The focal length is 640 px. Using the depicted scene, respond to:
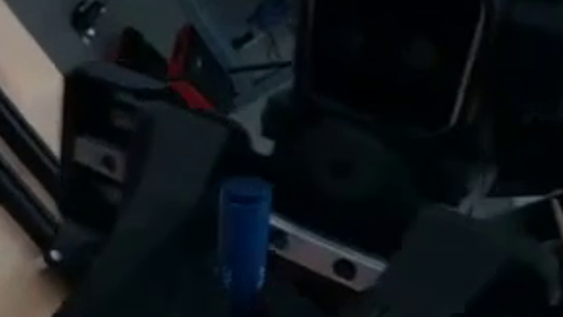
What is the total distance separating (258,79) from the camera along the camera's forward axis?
8.135 ft

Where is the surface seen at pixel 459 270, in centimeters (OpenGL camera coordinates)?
(3.8, -2.5, -14.3)

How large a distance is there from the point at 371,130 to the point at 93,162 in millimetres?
87

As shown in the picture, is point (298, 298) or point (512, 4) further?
point (512, 4)

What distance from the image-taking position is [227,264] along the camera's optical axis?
9.8 centimetres

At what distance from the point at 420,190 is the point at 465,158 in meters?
0.015

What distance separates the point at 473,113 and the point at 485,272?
0.049 meters

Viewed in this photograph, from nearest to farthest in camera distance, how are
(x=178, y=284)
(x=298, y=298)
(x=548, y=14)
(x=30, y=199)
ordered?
(x=298, y=298), (x=178, y=284), (x=548, y=14), (x=30, y=199)

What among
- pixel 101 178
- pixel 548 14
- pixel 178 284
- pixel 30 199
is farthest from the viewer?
pixel 30 199

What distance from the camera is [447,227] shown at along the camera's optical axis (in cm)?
15.1

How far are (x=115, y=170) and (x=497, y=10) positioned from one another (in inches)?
4.58

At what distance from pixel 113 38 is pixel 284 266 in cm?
229.5

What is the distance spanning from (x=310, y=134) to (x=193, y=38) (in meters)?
2.193

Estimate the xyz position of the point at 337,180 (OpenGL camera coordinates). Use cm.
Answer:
(1.5, -0.6, -18.4)

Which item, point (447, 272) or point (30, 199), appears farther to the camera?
point (30, 199)

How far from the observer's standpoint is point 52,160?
559 millimetres

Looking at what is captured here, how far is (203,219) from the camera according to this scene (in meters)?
0.156

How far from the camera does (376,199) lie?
0.181 m

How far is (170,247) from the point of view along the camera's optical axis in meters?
0.146

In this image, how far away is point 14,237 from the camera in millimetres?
507

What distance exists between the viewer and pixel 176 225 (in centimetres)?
15.0

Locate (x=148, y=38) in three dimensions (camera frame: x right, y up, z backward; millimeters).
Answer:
(-515, 457, -2426)

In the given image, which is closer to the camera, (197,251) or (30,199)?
(197,251)
